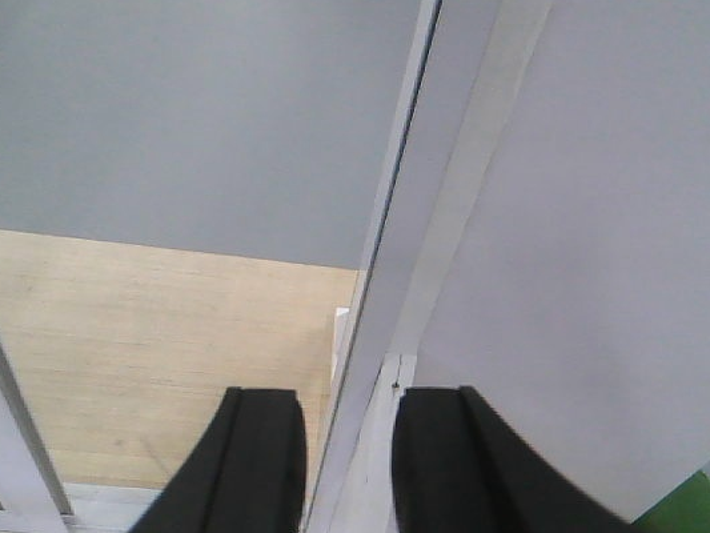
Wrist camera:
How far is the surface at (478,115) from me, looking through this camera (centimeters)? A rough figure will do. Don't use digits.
Forty-three centimetres

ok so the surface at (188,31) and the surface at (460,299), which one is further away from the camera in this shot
The surface at (188,31)

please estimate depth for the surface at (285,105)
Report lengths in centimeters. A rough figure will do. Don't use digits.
One hundred eighty-nine centimetres

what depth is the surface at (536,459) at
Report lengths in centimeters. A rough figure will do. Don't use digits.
Ten centimetres

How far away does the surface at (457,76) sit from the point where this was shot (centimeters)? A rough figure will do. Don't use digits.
Forty centimetres

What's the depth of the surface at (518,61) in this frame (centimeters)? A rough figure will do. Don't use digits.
Forty centimetres

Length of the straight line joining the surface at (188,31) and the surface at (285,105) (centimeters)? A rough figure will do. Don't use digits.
Forty-two centimetres

